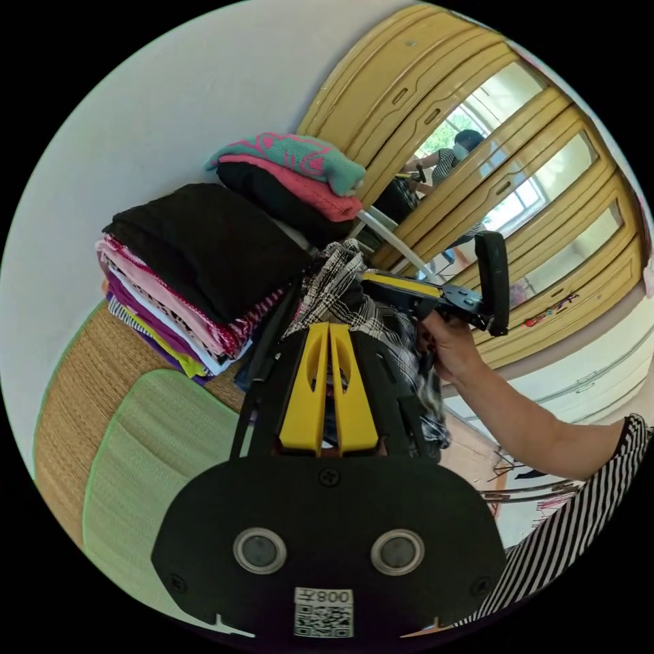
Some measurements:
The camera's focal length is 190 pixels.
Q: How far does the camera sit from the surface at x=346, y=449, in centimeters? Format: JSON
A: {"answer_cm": 6.2}
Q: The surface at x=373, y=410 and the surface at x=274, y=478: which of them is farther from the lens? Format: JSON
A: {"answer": "surface at x=373, y=410"}
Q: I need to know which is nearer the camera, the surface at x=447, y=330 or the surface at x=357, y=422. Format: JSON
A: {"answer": "surface at x=357, y=422"}
